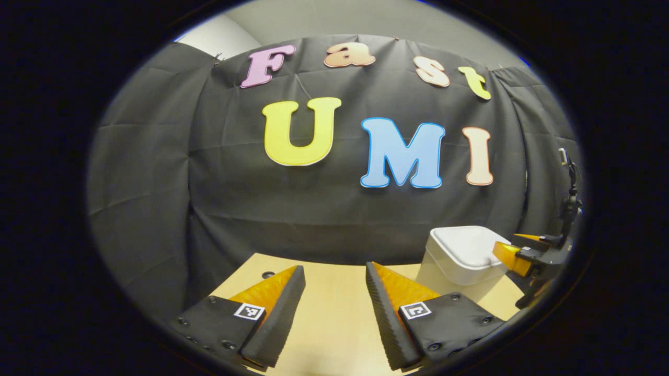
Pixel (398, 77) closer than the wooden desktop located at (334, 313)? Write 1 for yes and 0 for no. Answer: 0
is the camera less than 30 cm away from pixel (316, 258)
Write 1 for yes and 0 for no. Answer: 0
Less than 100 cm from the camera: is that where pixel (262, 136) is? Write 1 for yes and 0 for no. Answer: 1
